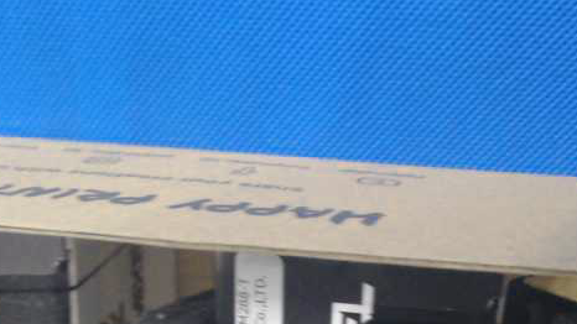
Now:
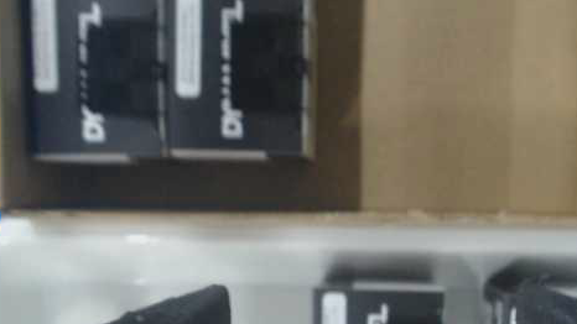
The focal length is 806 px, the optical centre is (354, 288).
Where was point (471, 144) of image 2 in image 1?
out of view
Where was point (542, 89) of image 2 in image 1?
out of view
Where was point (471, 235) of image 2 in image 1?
out of view
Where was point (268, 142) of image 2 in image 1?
out of view
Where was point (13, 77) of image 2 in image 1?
out of view
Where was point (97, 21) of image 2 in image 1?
out of view
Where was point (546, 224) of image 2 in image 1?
out of view
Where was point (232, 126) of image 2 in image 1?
out of view
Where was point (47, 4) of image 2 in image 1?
out of view
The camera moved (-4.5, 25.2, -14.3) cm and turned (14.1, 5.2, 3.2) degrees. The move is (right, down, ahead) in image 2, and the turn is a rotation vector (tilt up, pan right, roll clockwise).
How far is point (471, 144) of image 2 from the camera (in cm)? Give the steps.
In image 1: out of view, so can't triangulate
Depth: about 33.8 cm
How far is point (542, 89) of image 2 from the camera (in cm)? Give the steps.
In image 1: out of view, so can't triangulate
Depth: about 33.7 cm
